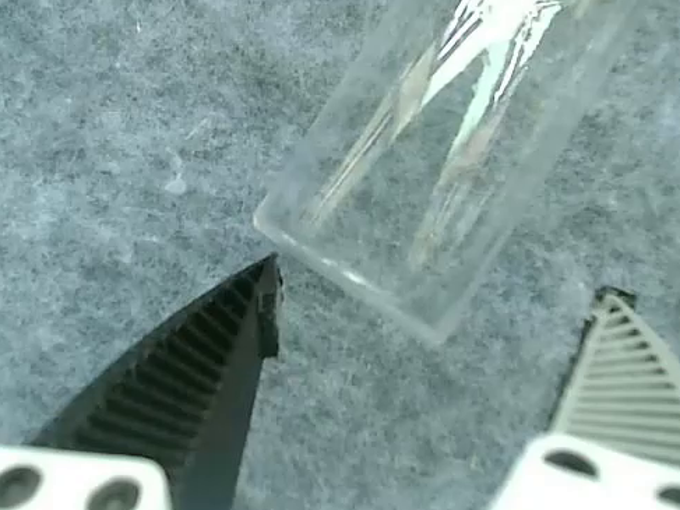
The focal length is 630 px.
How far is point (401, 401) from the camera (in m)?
0.133
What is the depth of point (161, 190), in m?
0.142
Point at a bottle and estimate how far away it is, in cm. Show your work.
Position in the image: (402, 192)
Endpoints: (391, 5), (578, 122)
Size in the image = √((578 - 391)² + (122 - 5)²) = 221 px
True size ≈ 4.9 cm
Depth = focal length · true size / size in the image = 630 · 4.9 / 221 = 14.0 cm
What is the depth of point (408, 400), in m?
0.133
